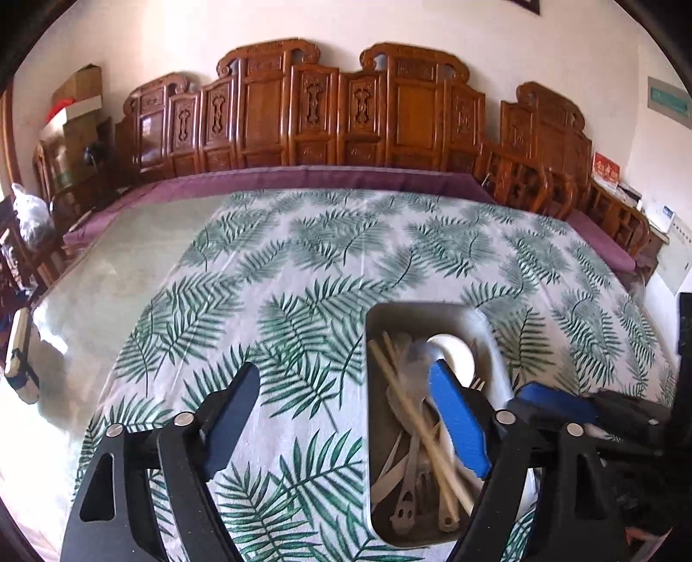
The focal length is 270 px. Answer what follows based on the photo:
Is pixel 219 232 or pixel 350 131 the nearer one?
pixel 219 232

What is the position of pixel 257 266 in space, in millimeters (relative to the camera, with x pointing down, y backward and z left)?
(-23, -379, 130)

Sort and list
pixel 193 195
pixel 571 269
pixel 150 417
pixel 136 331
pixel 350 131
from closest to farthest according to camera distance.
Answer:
1. pixel 150 417
2. pixel 136 331
3. pixel 571 269
4. pixel 193 195
5. pixel 350 131

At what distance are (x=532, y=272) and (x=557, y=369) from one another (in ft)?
0.663

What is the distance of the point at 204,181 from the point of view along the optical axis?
103.6 centimetres

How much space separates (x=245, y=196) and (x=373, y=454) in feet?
1.932

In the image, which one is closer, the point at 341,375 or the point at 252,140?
the point at 341,375

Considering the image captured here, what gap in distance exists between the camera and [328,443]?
0.642ft

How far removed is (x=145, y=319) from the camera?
0.947 ft

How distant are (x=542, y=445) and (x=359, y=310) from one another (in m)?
0.264

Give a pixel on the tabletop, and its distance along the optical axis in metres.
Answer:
[303, 276], 0.361 metres

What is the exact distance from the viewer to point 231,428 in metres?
0.080

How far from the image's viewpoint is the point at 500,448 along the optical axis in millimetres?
58

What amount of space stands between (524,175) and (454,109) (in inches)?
20.42

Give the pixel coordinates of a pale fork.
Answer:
(476, 383)

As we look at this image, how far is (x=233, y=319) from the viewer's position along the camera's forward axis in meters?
0.298

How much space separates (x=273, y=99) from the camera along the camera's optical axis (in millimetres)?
1019

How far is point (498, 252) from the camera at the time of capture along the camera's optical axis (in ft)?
1.413

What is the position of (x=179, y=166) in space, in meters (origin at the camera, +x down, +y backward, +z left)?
(-0.637, -1.150, 0.899)
